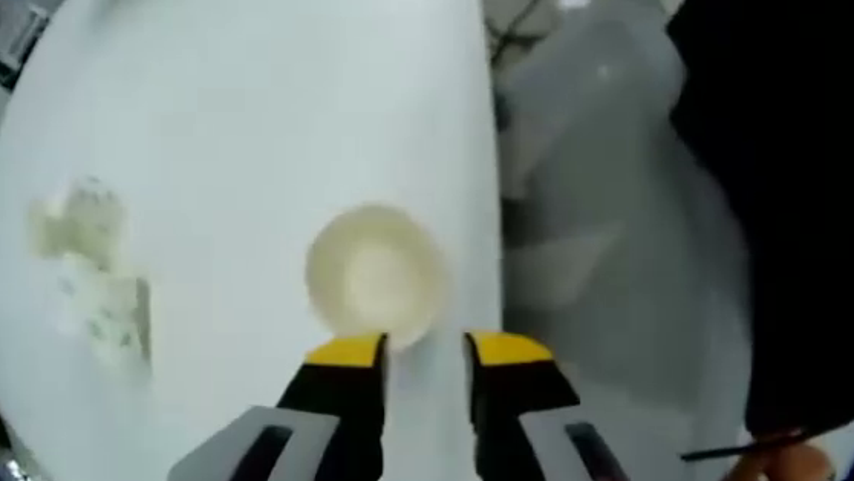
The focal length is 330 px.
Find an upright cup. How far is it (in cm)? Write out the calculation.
Location: (375, 274)
Edge pixels: (328, 226), (426, 333)
Apparent span = sqrt((426 - 328)**2 + (333 - 226)**2) = 145 px
Physical span ~ 7.2 cm
Depth = focal length * physical span / apparent span = 330 * 7.2 / 145 = 16.4 cm
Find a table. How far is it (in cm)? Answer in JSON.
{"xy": [247, 77], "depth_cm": 28.9}
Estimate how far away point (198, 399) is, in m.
0.198
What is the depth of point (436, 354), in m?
0.230
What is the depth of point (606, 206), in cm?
21.1
